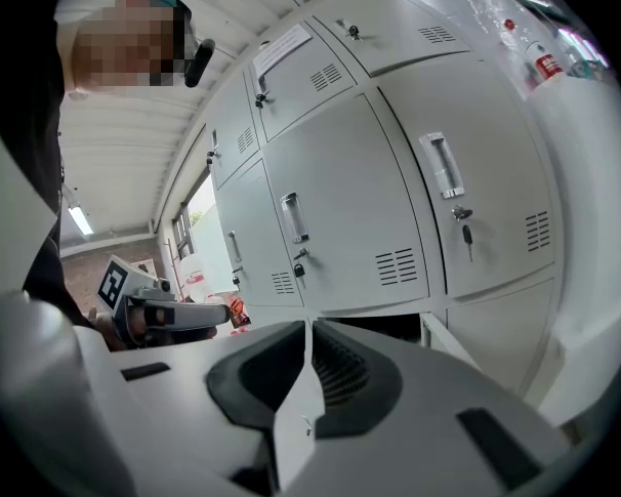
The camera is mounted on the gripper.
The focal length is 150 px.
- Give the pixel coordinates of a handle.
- <295, 216>
